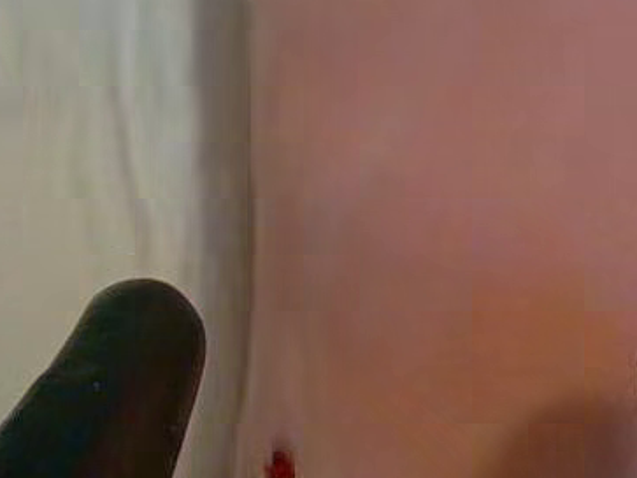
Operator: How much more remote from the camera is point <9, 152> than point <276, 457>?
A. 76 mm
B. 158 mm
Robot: A. 76 mm
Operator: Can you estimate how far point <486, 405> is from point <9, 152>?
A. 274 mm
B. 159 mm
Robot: B. 159 mm
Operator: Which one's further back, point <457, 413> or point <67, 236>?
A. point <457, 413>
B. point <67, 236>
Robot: B. point <67, 236>
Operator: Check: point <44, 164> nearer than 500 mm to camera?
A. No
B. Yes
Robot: B. Yes
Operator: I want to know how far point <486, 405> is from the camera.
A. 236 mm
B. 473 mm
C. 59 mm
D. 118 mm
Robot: D. 118 mm
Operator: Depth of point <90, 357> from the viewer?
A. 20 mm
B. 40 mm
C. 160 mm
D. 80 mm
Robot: D. 80 mm
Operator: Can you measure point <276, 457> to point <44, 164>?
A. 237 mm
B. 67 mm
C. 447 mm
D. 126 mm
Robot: D. 126 mm
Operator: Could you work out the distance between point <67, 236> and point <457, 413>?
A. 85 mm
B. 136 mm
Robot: B. 136 mm
